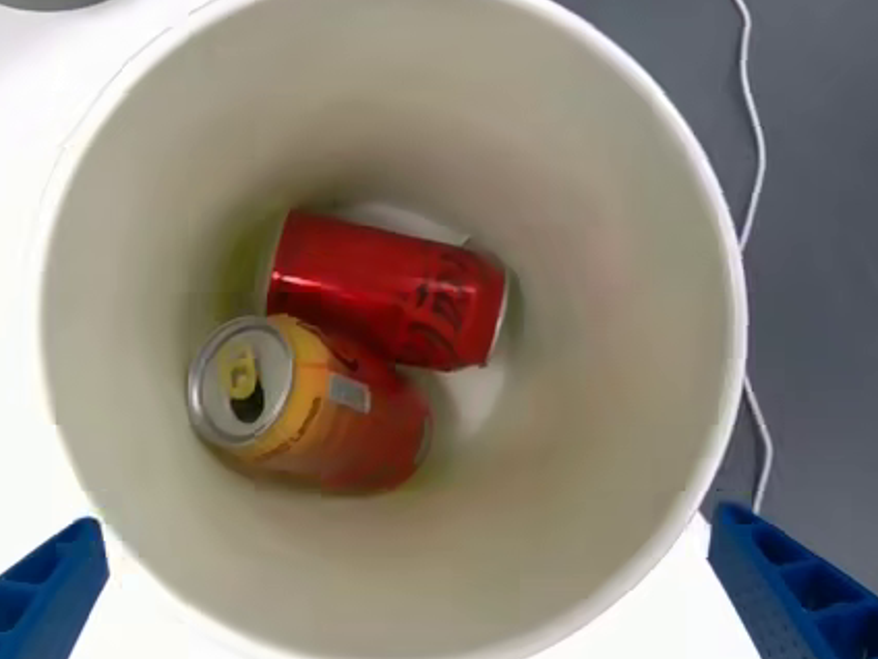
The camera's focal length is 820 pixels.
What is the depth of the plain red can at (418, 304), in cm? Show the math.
True size ≈ 11.0 cm
Edge pixels: (272, 270), (500, 324)
Size in pixels = √((500 - 272)² + (324 - 270)²) = 234 px
Depth = focal length · true size / size in pixels = 820 · 11.0 / 234 = 38.5 cm
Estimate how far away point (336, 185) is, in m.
0.399
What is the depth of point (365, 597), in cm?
26.3
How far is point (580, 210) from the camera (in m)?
0.308
